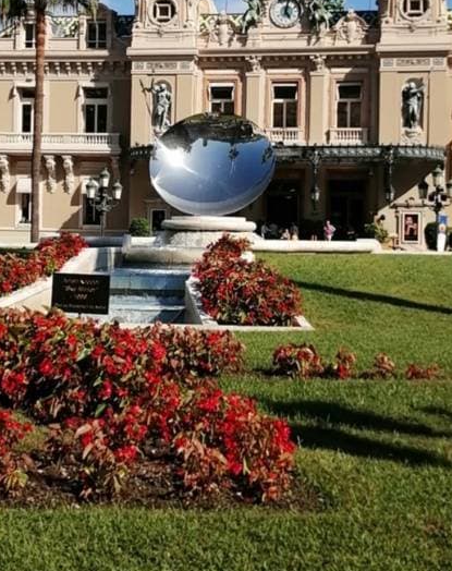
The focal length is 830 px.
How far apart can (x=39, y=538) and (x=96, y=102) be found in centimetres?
3686

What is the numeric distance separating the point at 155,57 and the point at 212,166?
1705cm

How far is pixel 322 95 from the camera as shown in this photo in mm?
38293

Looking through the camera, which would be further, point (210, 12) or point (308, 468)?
point (210, 12)

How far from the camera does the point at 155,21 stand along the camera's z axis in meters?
38.1

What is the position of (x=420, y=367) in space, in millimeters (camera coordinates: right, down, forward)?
(2221, 919, 9853)

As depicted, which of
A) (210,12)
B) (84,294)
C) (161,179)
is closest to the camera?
(84,294)

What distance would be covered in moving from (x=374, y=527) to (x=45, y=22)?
112 ft

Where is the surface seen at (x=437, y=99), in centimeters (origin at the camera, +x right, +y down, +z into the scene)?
(938, -829, 3705)

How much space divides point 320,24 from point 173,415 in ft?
114

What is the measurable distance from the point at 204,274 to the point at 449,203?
25580mm

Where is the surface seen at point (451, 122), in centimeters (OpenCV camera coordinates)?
(1016, -740, 3776)

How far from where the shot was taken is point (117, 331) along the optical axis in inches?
336

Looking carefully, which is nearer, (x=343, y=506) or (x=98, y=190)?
(x=343, y=506)

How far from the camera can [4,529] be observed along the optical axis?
16.3ft

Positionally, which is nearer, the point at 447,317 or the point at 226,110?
the point at 447,317

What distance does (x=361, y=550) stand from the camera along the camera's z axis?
4.82 meters

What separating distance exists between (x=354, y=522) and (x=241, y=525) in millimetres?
680

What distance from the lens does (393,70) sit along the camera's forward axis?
122 feet

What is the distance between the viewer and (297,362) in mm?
9446

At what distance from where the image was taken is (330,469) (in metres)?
6.13

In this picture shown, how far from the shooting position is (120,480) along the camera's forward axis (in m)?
5.62

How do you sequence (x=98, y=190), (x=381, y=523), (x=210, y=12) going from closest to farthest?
(x=381, y=523)
(x=98, y=190)
(x=210, y=12)
